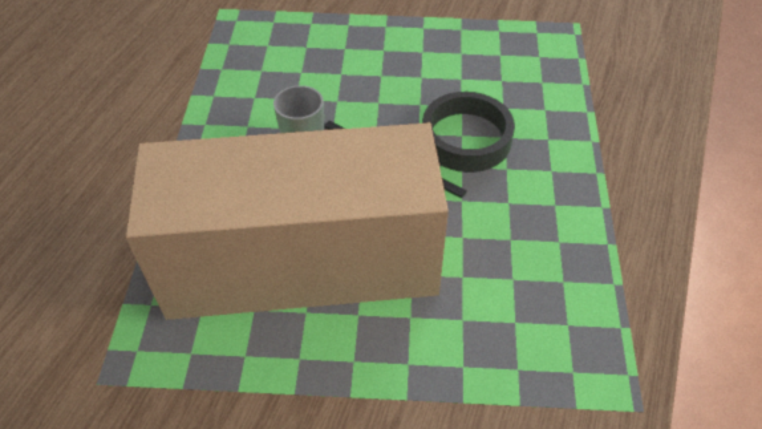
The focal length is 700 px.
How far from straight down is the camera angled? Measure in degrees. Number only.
40
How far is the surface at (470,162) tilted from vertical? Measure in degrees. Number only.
1
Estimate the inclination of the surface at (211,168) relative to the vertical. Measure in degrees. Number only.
90
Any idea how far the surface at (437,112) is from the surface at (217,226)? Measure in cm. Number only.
30.7
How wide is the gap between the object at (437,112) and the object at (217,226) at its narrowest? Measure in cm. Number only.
6.2
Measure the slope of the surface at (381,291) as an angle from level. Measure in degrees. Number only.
90
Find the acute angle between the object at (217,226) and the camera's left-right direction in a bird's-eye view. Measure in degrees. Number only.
6
